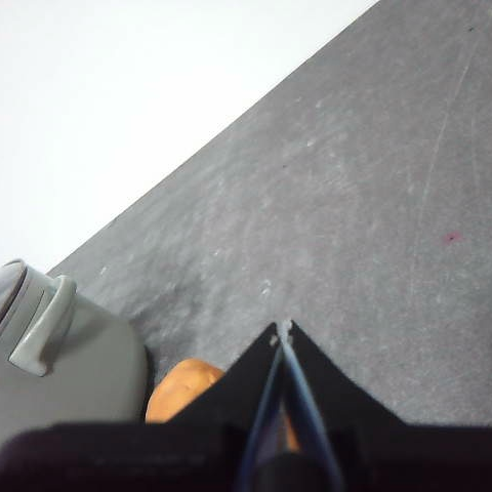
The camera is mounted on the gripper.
**Question:** Does steering the gripper right carry it toward the potato? True or false?
**Answer:** False.

**Question:** In this photo, with respect to the potato, does the pot located at x=38, y=349 appear left or right?
**Answer:** Left.

**Question:** Does moving the gripper forward 20 centimeters result in the fingertips passing the pot located at x=38, y=349? True or false?
**Answer:** True.

